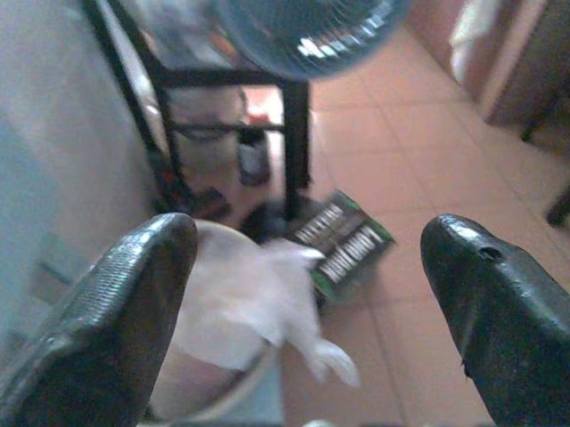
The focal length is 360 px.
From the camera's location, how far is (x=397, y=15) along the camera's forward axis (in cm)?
43.5

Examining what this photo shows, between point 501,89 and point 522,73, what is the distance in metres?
0.074

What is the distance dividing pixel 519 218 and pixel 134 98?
39.93 inches

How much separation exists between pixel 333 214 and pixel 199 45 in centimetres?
44.9

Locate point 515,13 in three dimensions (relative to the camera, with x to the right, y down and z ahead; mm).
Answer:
(699, -609, 1103)

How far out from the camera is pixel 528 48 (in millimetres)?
1064

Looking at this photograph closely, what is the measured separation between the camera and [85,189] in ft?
1.996

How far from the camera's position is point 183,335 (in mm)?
425

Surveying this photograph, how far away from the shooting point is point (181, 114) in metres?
0.908

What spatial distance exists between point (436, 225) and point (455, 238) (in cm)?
1.0

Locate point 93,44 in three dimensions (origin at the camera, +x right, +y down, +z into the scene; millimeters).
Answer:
(-364, -316, 676)

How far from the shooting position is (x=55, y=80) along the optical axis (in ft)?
1.819

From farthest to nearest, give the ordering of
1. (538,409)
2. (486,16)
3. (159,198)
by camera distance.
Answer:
(486,16) → (159,198) → (538,409)

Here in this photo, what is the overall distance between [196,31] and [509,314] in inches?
30.10

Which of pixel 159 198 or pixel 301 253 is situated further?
pixel 159 198

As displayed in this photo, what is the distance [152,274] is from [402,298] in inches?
33.86

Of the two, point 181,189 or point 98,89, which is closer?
point 98,89

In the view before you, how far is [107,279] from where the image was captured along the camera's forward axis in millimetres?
65

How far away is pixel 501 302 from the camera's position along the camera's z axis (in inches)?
2.65

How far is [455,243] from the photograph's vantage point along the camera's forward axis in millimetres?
83

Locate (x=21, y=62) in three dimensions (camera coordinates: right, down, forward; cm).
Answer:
(-35.4, -20.0, 48.2)

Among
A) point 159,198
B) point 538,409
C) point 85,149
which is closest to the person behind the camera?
point 538,409
